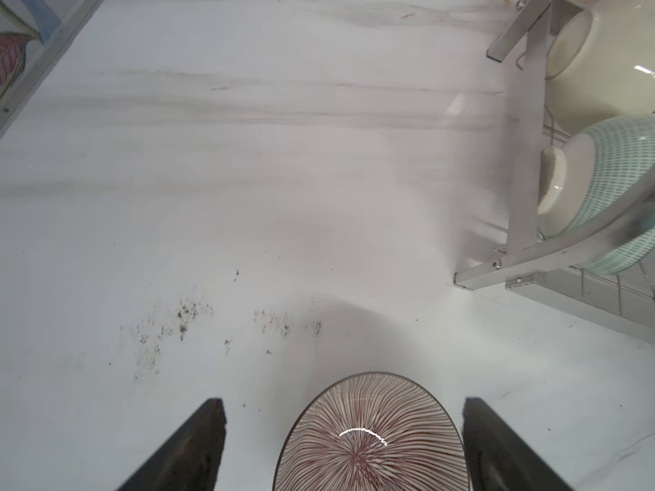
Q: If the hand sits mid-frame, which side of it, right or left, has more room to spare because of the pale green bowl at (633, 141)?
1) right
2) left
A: 2)
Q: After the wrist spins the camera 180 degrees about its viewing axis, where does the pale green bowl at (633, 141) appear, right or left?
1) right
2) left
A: 2)
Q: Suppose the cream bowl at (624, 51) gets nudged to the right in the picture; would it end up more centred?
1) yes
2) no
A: 2)
